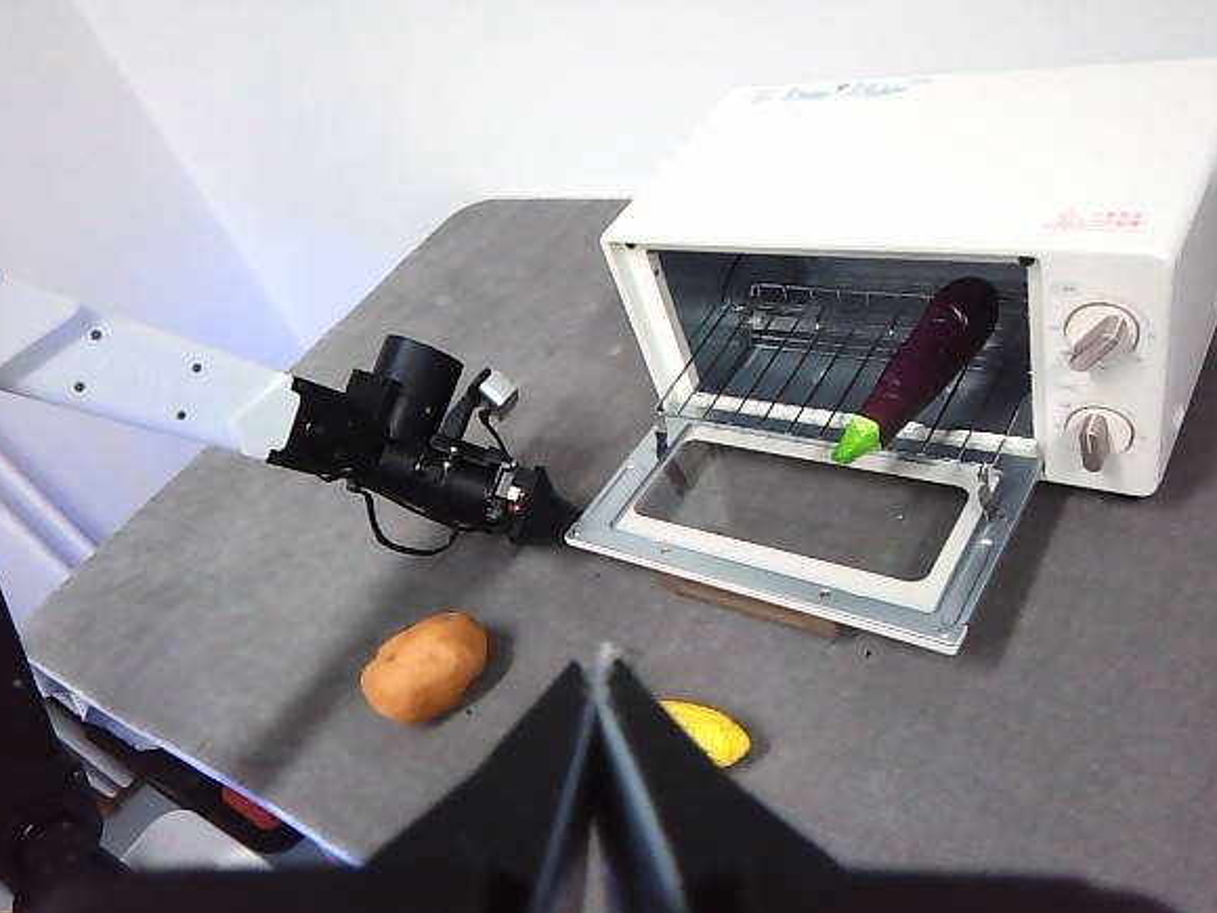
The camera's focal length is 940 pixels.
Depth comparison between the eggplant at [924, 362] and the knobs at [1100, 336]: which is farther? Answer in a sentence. In terms of distance to the camera, between the eggplant at [924, 362] and the knobs at [1100, 336] the larger belongs to the eggplant.
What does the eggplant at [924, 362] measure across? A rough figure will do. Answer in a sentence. The width across the eggplant at [924, 362] works out to 4 centimeters.
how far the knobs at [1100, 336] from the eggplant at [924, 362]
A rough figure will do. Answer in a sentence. The eggplant at [924, 362] lies at a distance from the knobs at [1100, 336] of about 11 centimeters.
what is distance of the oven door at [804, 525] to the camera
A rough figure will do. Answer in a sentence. The oven door at [804, 525] sits 70 centimeters from the camera.
